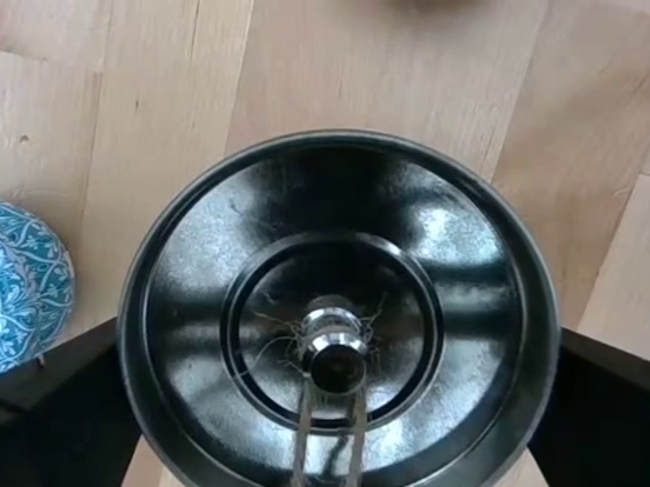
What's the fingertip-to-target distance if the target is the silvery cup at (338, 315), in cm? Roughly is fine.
3 centimetres
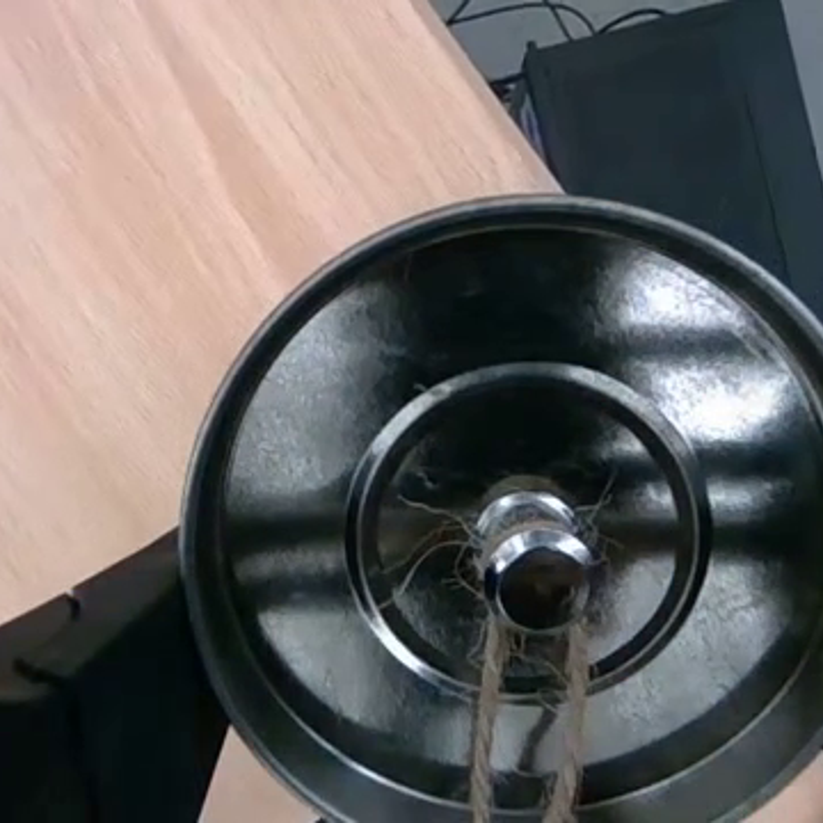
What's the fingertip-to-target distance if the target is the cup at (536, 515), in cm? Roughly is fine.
3 centimetres
